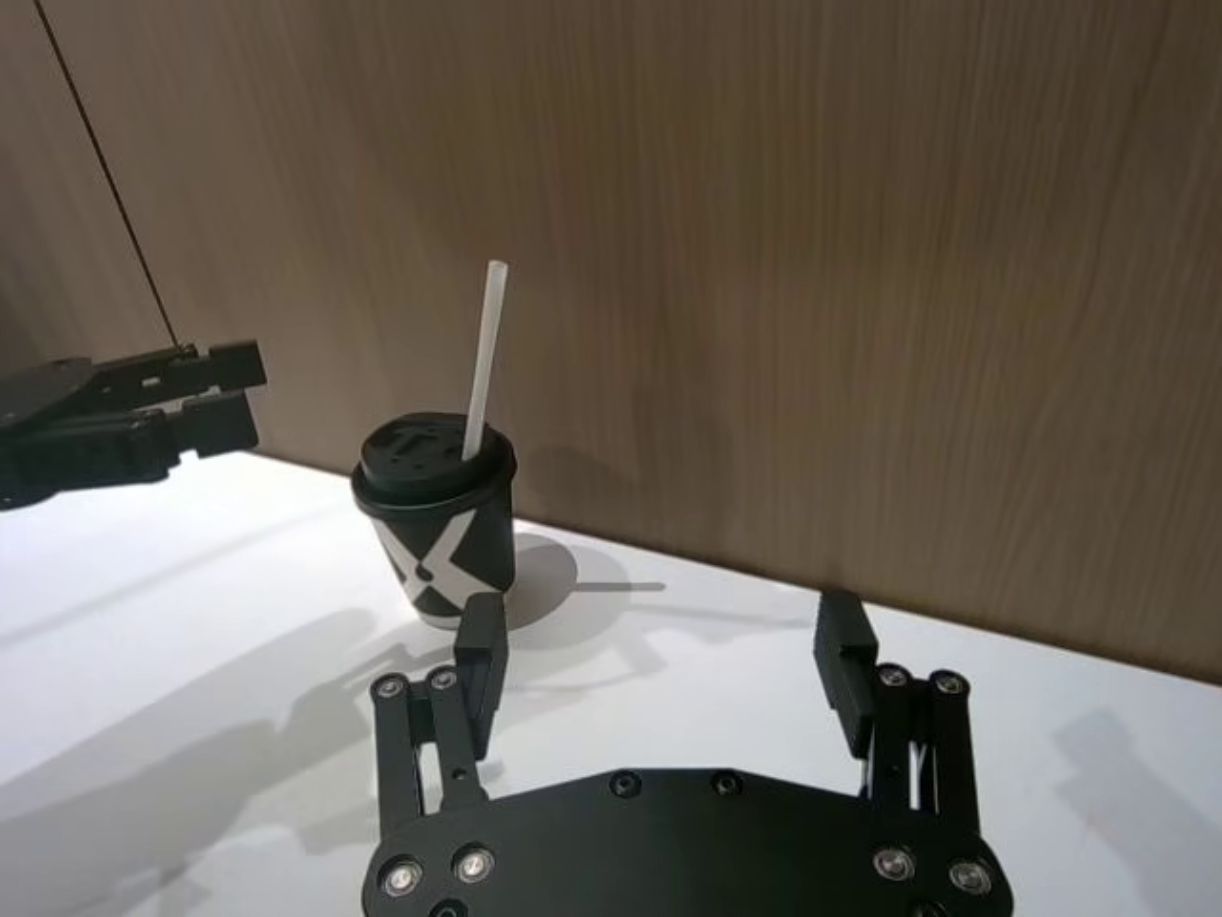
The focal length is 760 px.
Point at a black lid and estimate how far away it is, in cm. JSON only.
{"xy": [413, 467], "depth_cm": 39.1}
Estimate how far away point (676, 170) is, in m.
0.358
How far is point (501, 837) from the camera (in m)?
0.110
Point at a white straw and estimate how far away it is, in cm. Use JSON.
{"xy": [478, 390], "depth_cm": 37.1}
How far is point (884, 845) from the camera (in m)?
0.106
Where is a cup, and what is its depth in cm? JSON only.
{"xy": [440, 507], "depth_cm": 38.1}
